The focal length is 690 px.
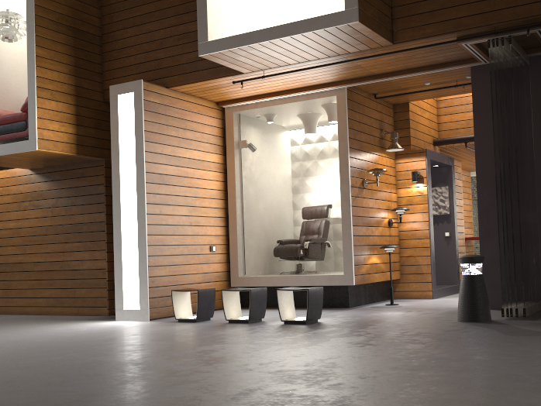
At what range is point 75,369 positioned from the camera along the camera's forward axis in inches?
197

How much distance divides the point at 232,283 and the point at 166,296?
4.56ft

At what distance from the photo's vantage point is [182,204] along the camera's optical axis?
31.0ft

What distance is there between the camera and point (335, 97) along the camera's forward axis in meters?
9.52

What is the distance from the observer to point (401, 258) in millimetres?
10615

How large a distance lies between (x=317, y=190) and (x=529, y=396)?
810 cm

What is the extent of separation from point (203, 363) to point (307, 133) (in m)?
6.14

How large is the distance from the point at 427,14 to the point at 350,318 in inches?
139

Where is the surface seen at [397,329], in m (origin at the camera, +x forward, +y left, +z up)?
(6.59, -1.23, -1.23)

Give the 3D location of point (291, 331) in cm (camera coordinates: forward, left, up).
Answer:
(686, -21, -129)

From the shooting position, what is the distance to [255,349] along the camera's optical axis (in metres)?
5.62

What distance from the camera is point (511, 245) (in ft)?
23.7

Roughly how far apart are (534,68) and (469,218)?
769cm

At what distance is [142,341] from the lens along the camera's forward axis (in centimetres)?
658

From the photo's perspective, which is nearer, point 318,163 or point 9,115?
point 9,115

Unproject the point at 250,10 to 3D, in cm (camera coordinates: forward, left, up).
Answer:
(865, 24, 240)

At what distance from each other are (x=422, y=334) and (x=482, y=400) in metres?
2.77

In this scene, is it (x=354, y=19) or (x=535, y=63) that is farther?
(x=535, y=63)

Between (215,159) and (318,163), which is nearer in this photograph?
(215,159)

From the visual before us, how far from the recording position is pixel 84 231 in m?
10.1

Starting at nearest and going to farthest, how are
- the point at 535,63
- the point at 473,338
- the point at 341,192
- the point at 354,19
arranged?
the point at 473,338 < the point at 354,19 < the point at 535,63 < the point at 341,192

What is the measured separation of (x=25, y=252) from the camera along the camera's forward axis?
10717mm

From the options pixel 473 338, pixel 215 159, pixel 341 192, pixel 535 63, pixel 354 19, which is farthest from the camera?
pixel 215 159
